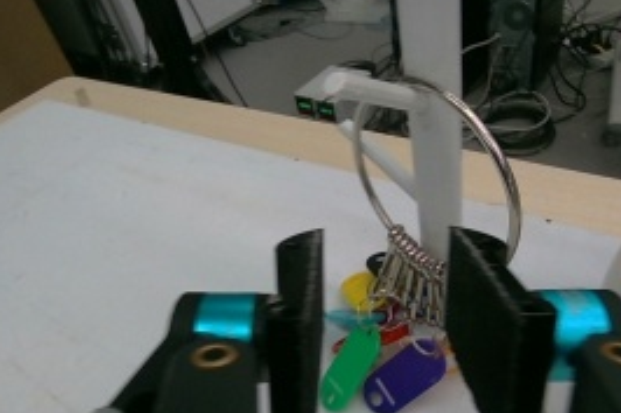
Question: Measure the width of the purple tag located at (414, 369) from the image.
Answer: 2.0 cm

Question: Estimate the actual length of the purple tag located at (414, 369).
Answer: 4.4 cm

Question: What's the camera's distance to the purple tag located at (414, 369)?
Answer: 23.9 cm

